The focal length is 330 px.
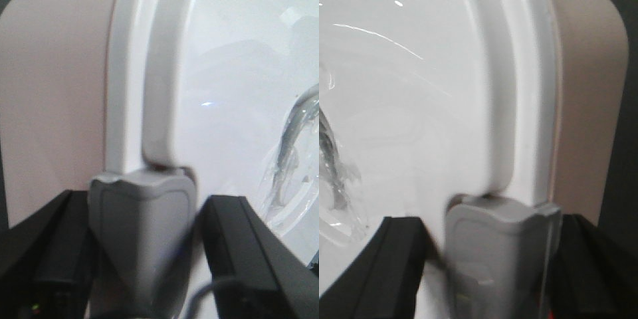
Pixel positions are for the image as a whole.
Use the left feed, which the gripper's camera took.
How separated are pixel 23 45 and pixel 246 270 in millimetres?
88

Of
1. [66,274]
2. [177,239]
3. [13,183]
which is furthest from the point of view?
[13,183]

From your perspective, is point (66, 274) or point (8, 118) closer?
point (66, 274)

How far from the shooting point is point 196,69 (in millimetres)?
91

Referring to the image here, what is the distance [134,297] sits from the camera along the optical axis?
101 mm

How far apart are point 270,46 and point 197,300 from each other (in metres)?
0.108

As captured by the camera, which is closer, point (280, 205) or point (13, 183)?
point (13, 183)

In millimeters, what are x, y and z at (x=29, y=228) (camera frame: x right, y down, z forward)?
(-33, 18, 84)

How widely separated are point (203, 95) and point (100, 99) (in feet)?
0.102

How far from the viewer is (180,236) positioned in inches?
4.01

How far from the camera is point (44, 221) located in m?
0.088

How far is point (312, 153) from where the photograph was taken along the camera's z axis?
0.212m

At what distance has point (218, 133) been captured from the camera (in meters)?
0.112

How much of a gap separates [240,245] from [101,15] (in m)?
0.068

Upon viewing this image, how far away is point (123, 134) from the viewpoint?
8.8 cm

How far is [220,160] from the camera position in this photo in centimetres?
11.8

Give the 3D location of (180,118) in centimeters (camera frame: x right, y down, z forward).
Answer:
(0.6, -1.2, 9.2)
